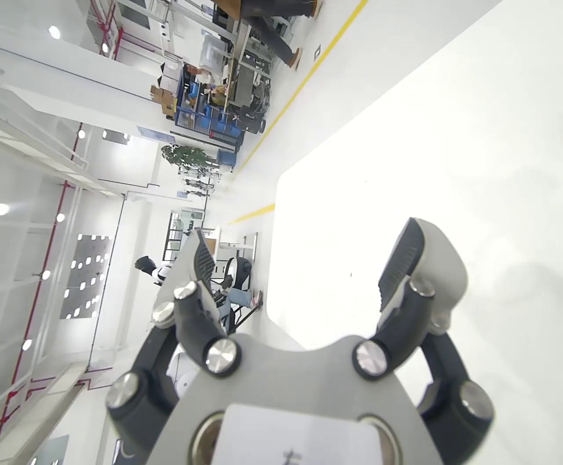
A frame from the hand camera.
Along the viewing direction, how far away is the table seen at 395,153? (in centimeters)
37
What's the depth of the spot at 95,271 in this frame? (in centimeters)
503
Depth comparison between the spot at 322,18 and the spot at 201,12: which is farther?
spot at 201,12
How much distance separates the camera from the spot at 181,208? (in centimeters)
623
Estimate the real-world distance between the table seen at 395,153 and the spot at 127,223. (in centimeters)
722
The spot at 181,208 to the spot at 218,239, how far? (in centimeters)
415
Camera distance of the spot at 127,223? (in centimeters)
555
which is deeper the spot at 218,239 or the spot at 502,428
spot at 218,239
